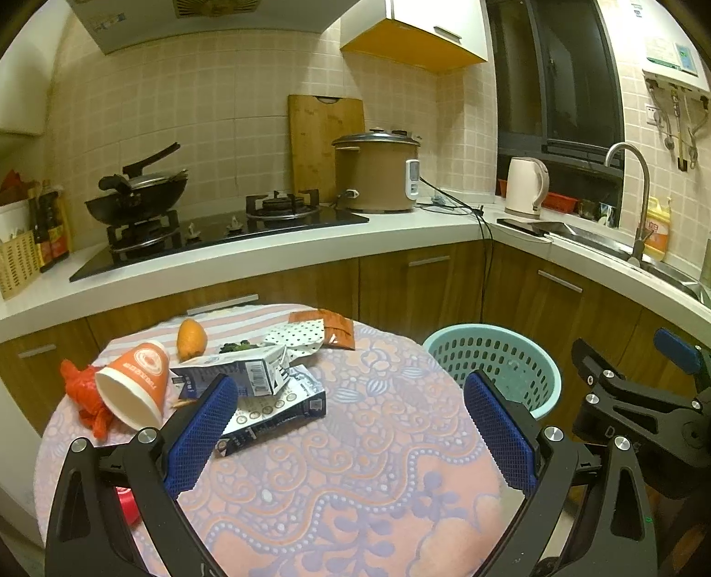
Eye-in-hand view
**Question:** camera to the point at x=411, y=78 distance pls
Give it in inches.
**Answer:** 42 inches

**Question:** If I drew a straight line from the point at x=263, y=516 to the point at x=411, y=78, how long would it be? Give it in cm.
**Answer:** 154 centimetres

